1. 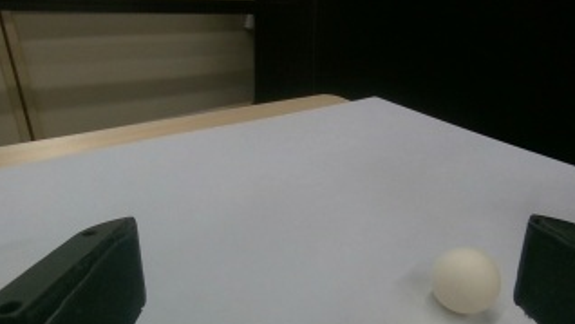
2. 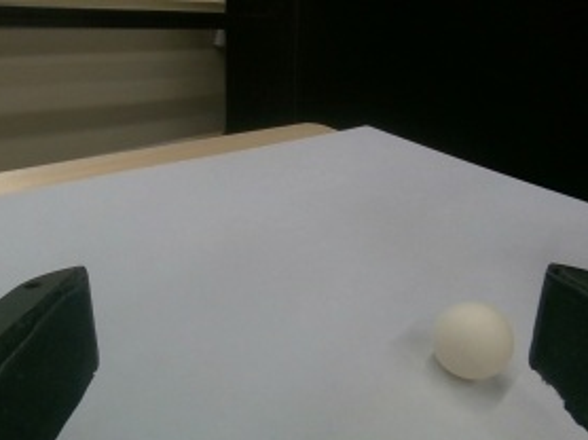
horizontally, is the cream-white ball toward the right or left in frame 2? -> right
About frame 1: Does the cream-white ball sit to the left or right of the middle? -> right
